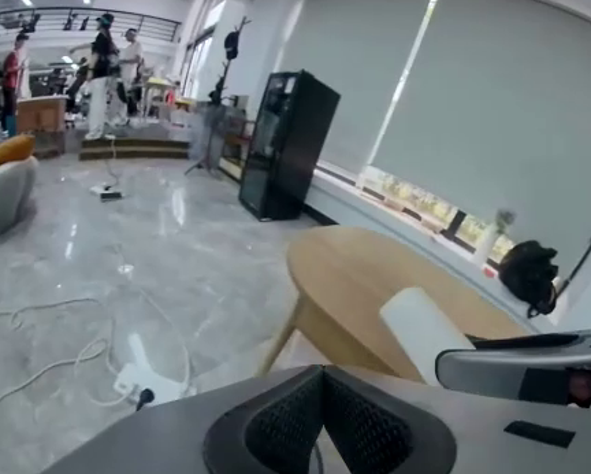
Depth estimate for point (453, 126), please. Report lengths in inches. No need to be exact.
44
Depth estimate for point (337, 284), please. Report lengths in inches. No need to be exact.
12
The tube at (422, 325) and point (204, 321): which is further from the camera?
point (204, 321)
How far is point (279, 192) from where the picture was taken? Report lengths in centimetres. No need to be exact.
150
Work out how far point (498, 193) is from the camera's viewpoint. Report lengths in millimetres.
976
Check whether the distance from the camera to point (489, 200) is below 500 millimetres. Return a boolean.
False
